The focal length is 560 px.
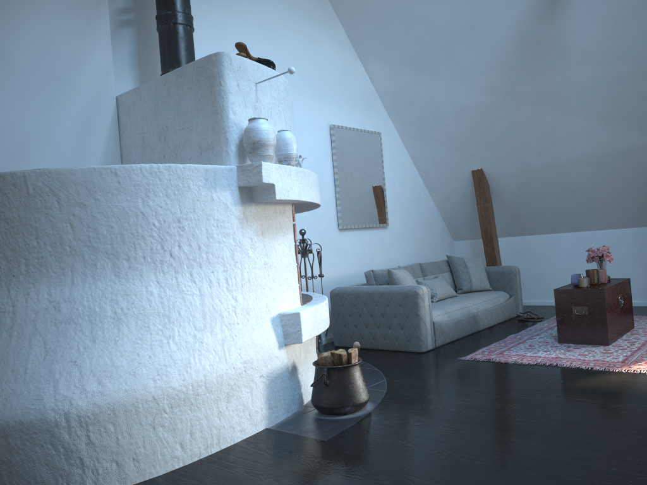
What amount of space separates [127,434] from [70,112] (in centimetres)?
235

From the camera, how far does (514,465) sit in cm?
253

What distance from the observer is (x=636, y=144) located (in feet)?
19.8

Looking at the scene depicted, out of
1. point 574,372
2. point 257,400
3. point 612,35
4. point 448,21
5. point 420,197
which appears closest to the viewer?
point 257,400

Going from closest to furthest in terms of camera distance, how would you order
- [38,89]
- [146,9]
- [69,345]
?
1. [69,345]
2. [38,89]
3. [146,9]

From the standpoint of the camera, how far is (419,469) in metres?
2.58

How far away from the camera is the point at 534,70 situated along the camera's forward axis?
5.96 m

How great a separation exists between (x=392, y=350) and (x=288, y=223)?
209 cm

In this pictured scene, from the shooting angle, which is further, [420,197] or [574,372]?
[420,197]

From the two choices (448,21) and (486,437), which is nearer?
(486,437)

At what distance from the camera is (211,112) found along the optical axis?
3493 millimetres

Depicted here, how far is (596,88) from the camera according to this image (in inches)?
228

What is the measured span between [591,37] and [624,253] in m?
2.77

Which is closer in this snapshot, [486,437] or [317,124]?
[486,437]

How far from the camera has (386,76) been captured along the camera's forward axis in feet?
22.5

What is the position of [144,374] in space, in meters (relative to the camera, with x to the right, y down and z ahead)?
(-0.89, 0.66, 2.79)

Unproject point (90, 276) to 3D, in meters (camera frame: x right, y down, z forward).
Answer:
(-1.23, 0.18, 2.95)

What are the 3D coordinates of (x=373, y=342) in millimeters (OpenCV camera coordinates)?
(489, 975, 5454)

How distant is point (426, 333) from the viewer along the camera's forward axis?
203 inches

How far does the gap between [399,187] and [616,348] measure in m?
3.44

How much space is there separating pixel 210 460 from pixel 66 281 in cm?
120

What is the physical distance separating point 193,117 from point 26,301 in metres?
1.49

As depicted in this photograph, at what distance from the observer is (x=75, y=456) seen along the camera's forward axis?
101 inches
